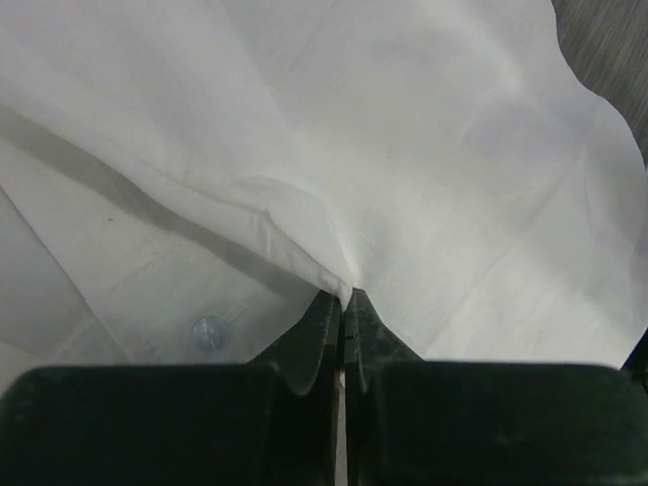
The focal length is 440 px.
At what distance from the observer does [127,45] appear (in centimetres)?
12.7

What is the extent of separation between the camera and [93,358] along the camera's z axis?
0.124 m

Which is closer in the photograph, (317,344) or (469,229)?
(317,344)

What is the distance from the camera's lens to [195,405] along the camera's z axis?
0.033m

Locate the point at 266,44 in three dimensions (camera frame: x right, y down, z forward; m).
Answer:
(-0.019, -0.065, 0.145)

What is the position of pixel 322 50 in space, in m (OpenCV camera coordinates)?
(0.000, -0.066, 0.150)

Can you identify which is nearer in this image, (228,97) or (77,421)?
(77,421)

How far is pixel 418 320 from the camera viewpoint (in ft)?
0.526

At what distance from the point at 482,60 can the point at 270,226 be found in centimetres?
11.1

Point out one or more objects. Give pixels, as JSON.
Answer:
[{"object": "clear button", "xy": [210, 330]}]

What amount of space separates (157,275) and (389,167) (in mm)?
87

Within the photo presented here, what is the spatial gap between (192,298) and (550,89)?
173 mm

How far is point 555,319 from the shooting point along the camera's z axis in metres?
0.184

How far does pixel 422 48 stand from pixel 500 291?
3.95 inches

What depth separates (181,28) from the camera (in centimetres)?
13.2

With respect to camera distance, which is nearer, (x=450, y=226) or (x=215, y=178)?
(x=215, y=178)

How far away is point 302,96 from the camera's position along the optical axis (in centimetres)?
15.0

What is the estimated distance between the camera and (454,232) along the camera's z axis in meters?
0.169
